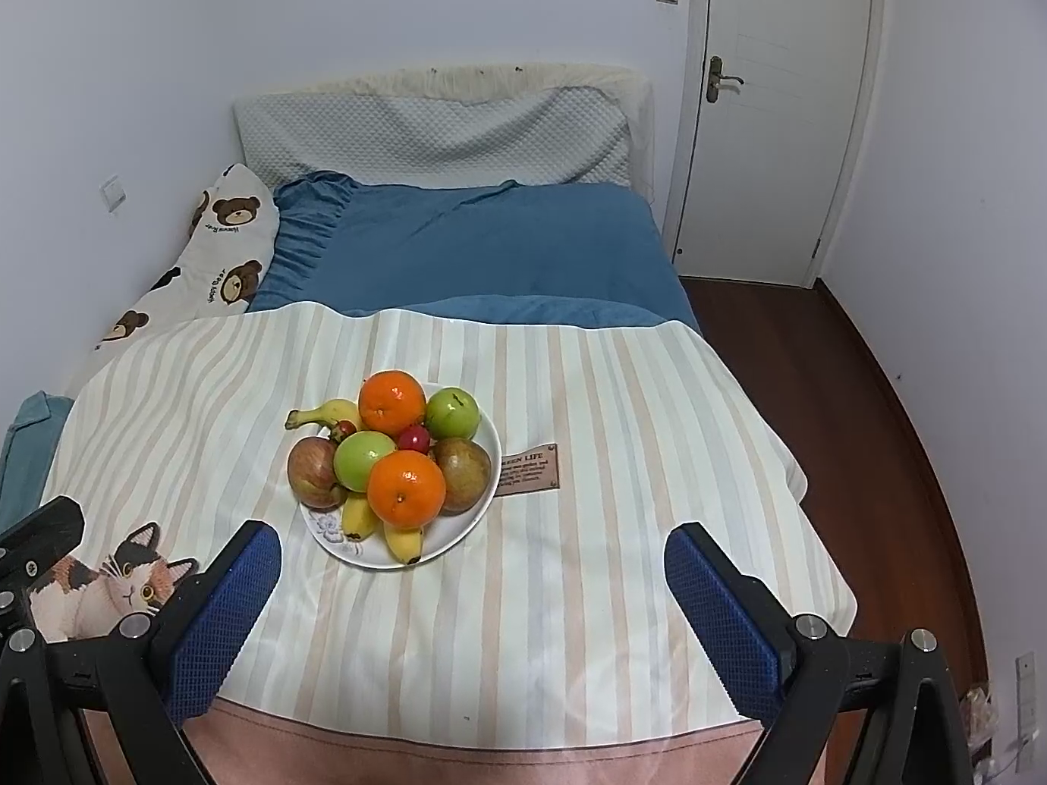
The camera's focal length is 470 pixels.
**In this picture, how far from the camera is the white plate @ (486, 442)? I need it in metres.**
0.44 metres

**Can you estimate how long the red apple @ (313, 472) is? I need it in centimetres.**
7 centimetres

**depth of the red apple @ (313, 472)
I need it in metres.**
0.40 metres

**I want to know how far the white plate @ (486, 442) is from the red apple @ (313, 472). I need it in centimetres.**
16 centimetres

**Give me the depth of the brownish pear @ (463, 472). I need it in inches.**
15 inches

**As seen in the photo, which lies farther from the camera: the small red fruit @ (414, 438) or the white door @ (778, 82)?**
the white door

